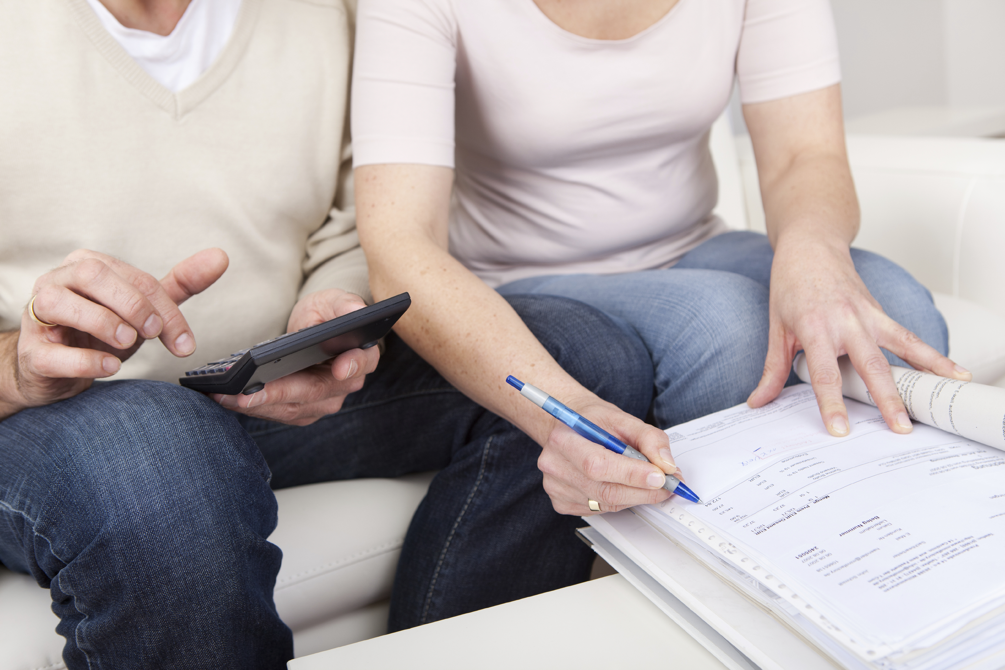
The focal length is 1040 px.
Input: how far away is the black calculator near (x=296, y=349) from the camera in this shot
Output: 62.8cm
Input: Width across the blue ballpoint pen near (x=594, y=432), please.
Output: 0.9cm
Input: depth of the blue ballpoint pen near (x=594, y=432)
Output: 59.6cm
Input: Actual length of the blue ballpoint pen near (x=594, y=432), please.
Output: 13.4cm
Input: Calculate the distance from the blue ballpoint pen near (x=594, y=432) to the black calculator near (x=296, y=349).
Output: 18.6cm
